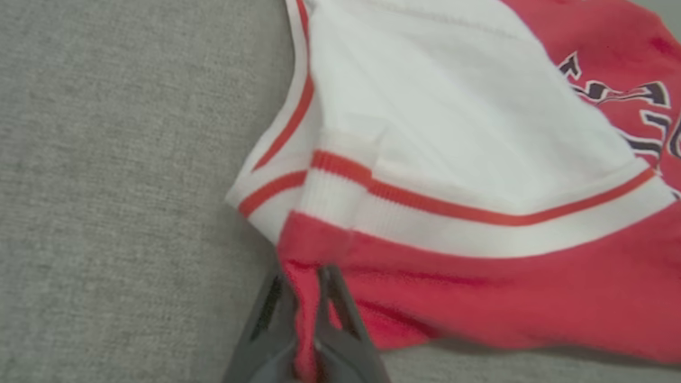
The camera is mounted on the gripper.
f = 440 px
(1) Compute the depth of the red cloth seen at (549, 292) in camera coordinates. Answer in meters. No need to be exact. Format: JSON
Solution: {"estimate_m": 0.14}
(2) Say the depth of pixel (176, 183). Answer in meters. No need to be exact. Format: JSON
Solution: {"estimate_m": 0.12}
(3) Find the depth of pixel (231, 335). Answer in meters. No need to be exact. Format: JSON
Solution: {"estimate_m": 0.10}
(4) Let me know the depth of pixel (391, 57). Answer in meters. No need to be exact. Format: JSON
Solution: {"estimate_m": 0.17}
